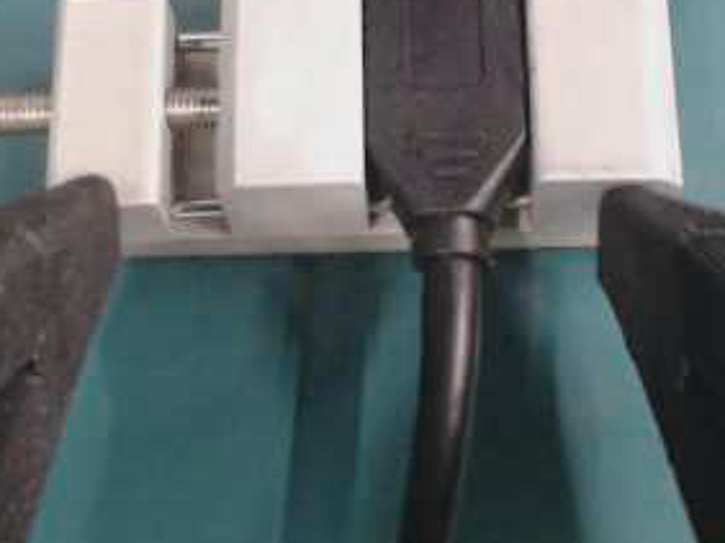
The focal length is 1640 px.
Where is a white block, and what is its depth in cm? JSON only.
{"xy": [289, 68], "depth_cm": 16.7}
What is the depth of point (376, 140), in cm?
16.4
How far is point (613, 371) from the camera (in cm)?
17.9
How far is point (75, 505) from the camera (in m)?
0.176
